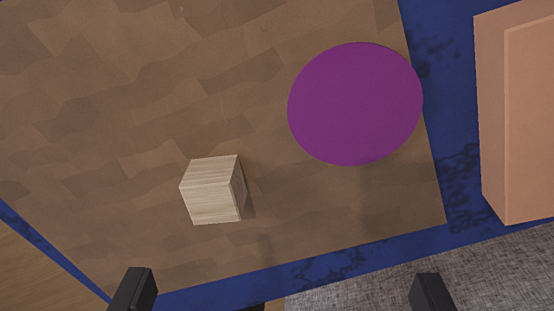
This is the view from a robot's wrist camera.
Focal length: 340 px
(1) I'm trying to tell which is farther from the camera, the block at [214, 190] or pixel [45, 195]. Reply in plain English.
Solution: It would be pixel [45, 195].
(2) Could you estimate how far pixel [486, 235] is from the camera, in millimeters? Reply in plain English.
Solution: Roughly 282 mm.
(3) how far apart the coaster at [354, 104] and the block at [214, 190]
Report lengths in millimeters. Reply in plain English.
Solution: Close to 107 mm.
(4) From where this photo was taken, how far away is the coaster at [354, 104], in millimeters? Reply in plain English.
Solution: Roughly 218 mm from the viewpoint.
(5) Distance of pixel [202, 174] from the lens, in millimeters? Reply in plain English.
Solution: Looks like 233 mm.
